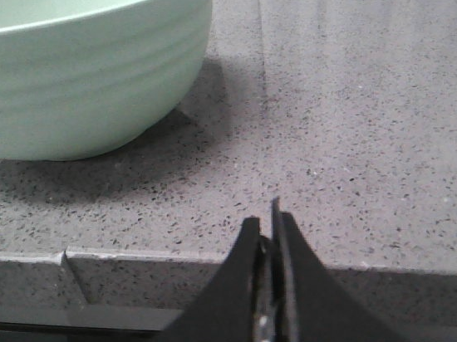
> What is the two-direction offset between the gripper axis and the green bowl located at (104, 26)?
left: 6.7 cm, up: 5.4 cm
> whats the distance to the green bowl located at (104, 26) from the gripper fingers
around 11.3 cm
